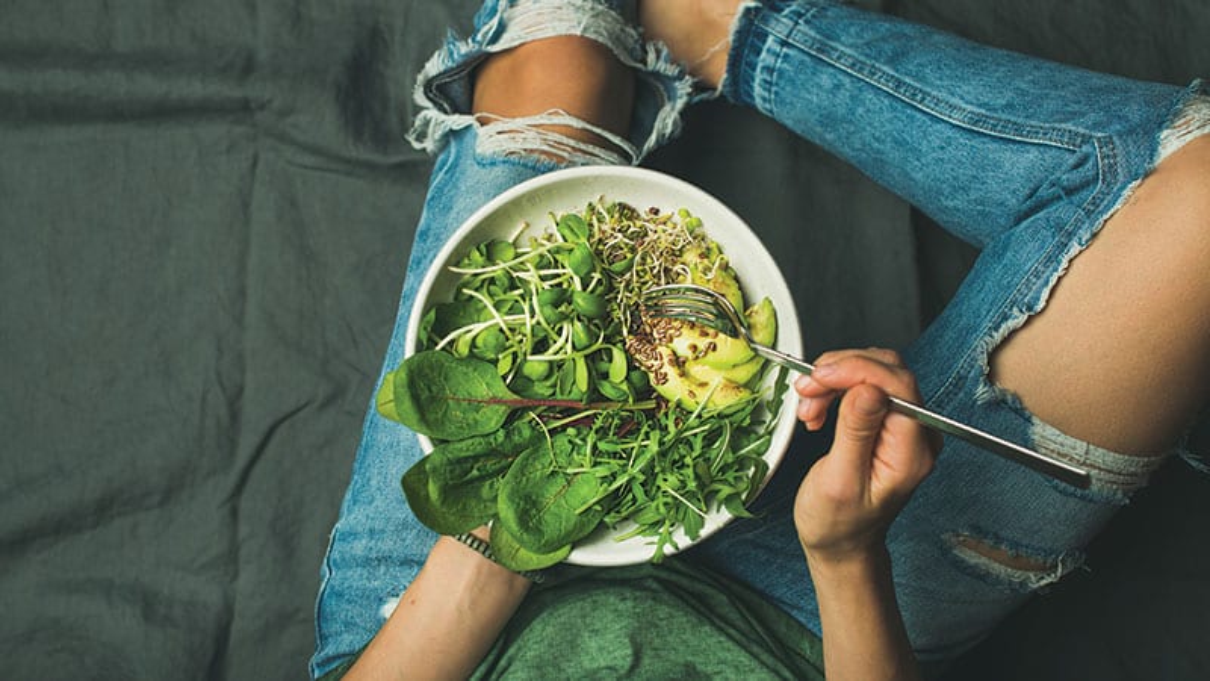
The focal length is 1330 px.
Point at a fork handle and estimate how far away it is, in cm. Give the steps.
Location: (959, 429)
Edges: (750, 344), (1089, 483)
Size in the image = √((1089 − 750)² + (483 − 344)²) = 366 px
Physical size ≈ 13.5 cm
Depth = focal length × physical size ÷ size in the image = 1330 × 13.5 ÷ 366 = 49.1 cm
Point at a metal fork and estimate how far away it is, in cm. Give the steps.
Location: (737, 327)
Edges: (649, 291), (1088, 485)
Size in the image = √((1088 − 649)² + (485 − 291)²) = 480 px
Physical size ≈ 21.1 cm
Depth = focal length × physical size ÷ size in the image = 1330 × 21.1 ÷ 480 = 58.5 cm
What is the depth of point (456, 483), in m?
0.59
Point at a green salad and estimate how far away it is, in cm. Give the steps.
Location: (583, 389)
Edges: (404, 477), (773, 323)
Size in the image = √((773 − 404)² + (477 − 323)²) = 400 px
Physical size ≈ 17.7 cm
Depth = focal length × physical size ÷ size in the image = 1330 × 17.7 ÷ 400 = 58.9 cm
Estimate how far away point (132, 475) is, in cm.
80.6
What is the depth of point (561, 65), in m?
0.73
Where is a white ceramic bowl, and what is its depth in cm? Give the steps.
Location: (642, 197)
Edges: (542, 176), (763, 485)
Size in the image = √((763 − 542)² + (485 − 176)²) = 380 px
Physical size ≈ 17.4 cm
Depth = focal length × physical size ÷ size in the image = 1330 × 17.4 ÷ 380 = 60.9 cm
